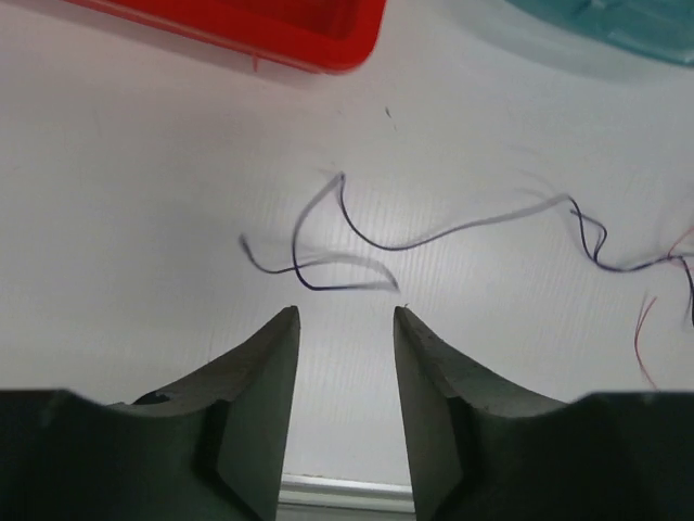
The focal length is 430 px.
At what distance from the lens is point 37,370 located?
282mm

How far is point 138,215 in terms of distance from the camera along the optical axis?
0.908 feet

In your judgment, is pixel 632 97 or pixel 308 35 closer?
pixel 308 35

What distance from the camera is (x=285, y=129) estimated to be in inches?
11.13

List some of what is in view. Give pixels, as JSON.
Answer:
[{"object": "dark strand", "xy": [436, 237]}]

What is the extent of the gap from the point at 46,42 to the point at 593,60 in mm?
369

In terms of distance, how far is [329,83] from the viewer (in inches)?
11.13

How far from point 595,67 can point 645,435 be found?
0.365 meters

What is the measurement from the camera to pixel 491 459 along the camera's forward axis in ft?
0.163

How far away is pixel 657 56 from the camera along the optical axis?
241 millimetres

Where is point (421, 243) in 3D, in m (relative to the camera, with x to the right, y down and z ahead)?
(0.061, -0.020, 0.307)

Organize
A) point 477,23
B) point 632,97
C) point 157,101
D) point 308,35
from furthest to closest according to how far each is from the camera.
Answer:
point 632,97, point 477,23, point 157,101, point 308,35

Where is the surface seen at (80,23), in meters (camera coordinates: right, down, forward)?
(-0.154, -0.151, 0.258)

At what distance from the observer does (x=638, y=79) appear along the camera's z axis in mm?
314

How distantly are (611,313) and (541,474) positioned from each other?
361 millimetres

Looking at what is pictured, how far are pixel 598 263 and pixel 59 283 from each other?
0.390 meters

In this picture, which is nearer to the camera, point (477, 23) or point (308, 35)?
point (308, 35)

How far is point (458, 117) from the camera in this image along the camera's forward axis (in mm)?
298
